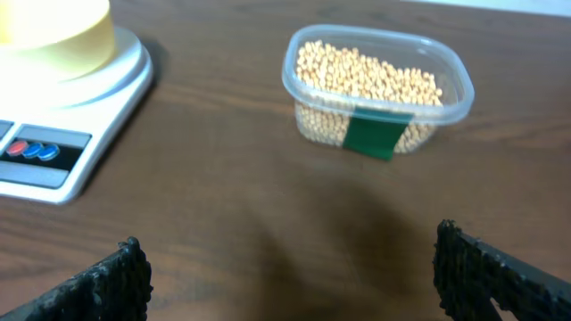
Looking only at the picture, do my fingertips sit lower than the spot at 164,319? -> No.
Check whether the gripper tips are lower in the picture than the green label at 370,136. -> Yes.
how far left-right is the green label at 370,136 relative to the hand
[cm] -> 7.7 centimetres right.
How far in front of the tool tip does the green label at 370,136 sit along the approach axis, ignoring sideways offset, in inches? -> About 6.7 inches.
